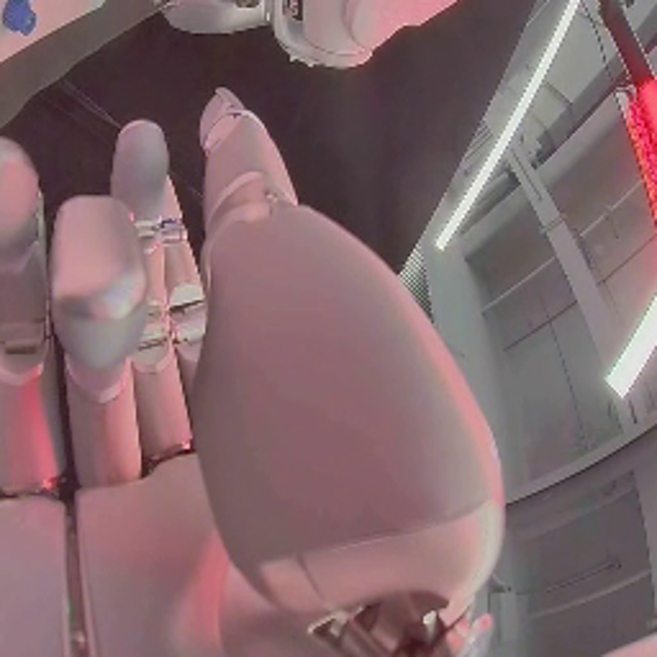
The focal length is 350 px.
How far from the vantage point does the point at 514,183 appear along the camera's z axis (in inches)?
111.21

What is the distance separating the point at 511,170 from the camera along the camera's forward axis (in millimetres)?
2750

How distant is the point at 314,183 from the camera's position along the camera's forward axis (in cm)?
118.7

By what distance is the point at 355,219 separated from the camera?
1.314 metres

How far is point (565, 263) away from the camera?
2.072m

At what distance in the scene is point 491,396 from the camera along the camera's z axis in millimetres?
2298

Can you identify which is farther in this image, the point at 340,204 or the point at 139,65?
the point at 340,204

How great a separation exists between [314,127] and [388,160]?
0.314 meters

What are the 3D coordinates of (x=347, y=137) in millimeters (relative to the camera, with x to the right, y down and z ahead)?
(82, -530, 1137)

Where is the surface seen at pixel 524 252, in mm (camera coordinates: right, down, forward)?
(1696, -440, 2739)

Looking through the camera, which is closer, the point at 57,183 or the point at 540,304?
the point at 57,183

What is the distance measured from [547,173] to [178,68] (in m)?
3.142

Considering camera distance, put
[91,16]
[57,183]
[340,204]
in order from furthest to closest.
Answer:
1. [340,204]
2. [57,183]
3. [91,16]

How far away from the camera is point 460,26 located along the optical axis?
1038mm

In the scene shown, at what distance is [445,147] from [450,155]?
0.039 m

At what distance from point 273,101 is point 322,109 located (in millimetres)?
170

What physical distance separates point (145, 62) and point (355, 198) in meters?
0.834

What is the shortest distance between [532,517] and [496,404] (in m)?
0.741

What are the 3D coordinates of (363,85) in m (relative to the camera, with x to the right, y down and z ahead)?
(0.142, -0.651, 1.060)

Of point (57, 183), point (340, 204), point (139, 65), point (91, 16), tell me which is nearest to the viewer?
point (91, 16)

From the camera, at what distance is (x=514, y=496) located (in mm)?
1774

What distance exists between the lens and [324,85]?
1.022m
